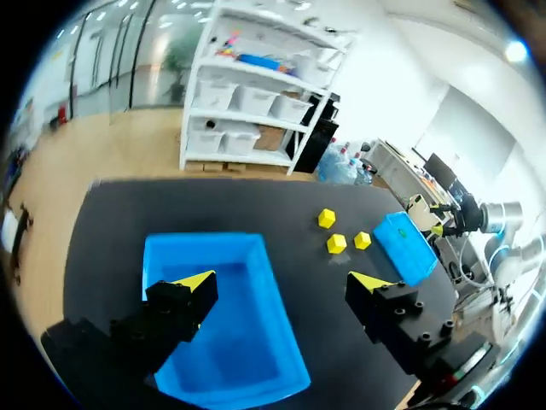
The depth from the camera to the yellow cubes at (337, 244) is 14.7 inches.
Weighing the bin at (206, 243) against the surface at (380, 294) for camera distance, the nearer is the surface at (380, 294).
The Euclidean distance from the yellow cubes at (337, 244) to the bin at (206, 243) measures 10.6 inches.
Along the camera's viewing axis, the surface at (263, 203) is 16.6 inches out.
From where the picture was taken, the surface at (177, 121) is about 76.6 inches away.
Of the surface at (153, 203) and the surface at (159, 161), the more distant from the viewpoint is the surface at (159, 161).
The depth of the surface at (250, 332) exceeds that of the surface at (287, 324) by 1.2 inches.
